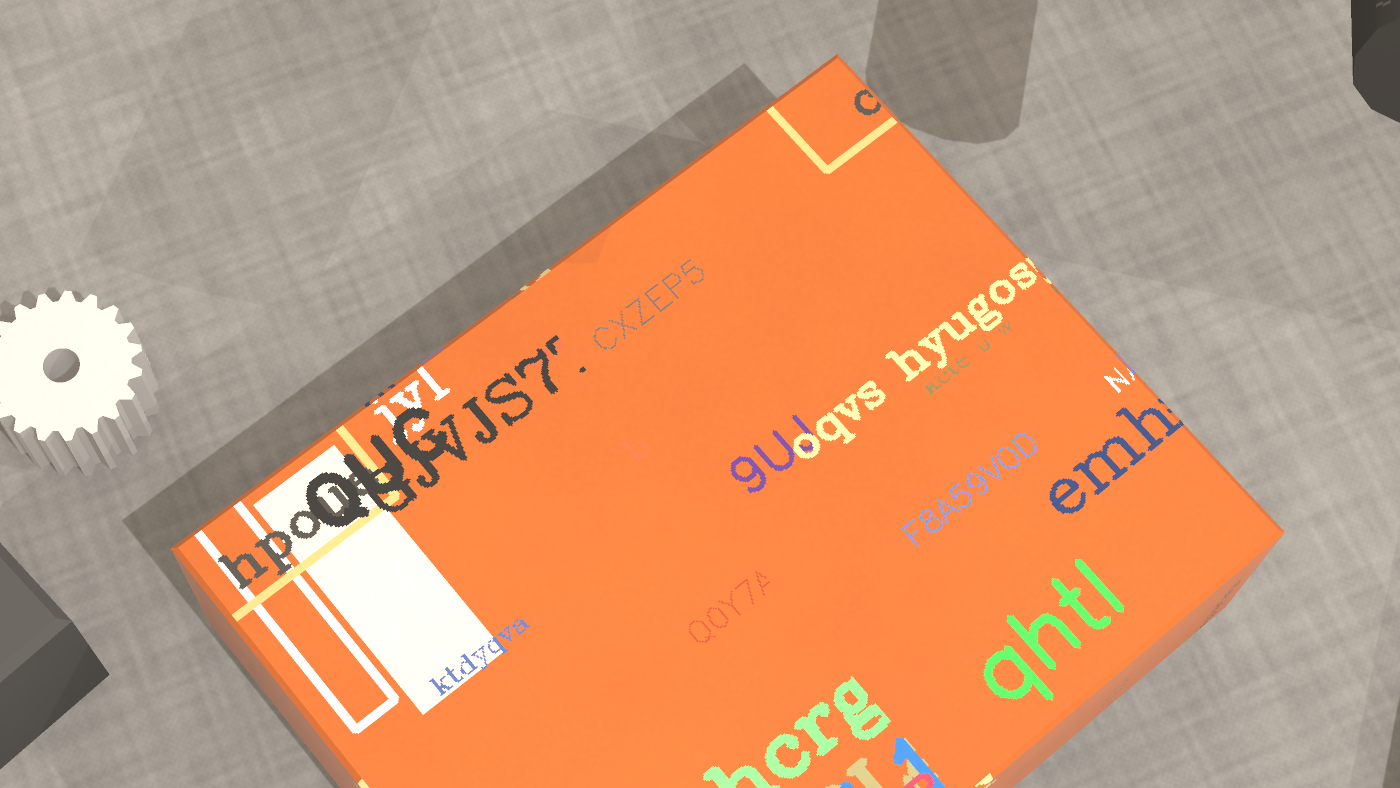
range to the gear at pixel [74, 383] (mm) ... 393
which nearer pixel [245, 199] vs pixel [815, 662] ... pixel [815, 662]
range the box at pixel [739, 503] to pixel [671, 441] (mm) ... 13
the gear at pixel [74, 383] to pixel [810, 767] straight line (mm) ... 125
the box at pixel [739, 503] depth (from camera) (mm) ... 365
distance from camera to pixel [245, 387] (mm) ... 411
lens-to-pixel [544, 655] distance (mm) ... 357
